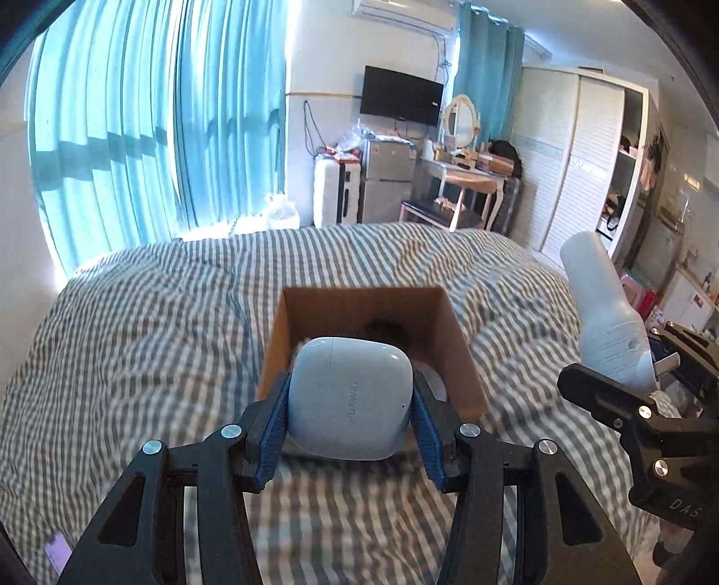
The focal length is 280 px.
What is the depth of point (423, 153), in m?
2.080
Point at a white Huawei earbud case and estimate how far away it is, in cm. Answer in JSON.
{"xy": [349, 396], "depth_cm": 9.6}
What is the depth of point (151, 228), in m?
1.336
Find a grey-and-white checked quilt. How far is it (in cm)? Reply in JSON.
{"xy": [157, 324], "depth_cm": 35.7}
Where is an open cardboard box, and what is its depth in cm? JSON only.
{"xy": [454, 333], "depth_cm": 32.4}
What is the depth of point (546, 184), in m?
1.961
